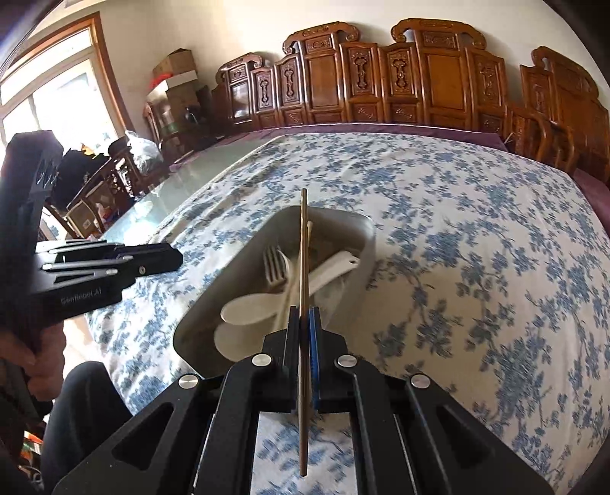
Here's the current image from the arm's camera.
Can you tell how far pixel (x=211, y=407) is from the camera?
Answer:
Maybe 66 mm.
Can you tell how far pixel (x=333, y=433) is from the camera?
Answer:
Maybe 144 mm.
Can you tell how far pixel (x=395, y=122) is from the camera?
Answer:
Maybe 1058 mm.
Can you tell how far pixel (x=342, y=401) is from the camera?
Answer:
Maybe 66 mm.
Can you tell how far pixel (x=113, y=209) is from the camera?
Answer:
Maybe 1024 mm.
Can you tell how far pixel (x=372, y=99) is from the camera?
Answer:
Maybe 1045 mm.
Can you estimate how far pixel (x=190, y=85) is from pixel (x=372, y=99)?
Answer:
They're about 1541 mm apart.
